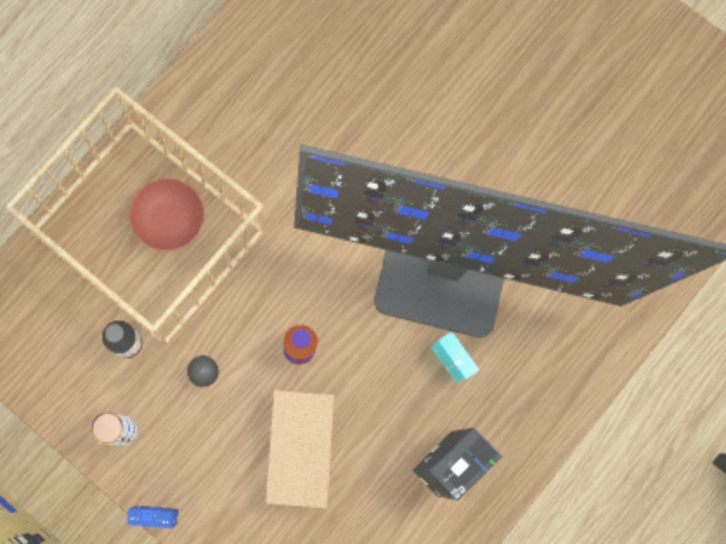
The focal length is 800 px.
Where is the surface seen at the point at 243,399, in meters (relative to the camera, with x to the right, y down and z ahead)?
(-0.213, 0.228, 1.400)

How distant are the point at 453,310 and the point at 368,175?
48.6cm

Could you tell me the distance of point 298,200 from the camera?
3.950 feet

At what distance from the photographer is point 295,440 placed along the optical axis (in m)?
1.335

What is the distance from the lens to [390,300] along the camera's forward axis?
1.461 meters

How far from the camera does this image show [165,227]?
4.769ft

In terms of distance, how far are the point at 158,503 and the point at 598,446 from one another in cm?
120.3

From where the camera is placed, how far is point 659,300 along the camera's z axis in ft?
5.000

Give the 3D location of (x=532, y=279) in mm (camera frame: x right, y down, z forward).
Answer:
(271, 15, 1336)

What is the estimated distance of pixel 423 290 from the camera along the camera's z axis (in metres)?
1.472

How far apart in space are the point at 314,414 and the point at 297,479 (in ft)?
0.368

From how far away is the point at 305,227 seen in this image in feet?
4.366

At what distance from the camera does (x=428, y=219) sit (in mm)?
1162

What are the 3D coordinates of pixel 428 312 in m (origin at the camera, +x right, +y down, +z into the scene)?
(0.116, 0.075, 1.463)

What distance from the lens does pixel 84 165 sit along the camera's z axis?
4.819 feet
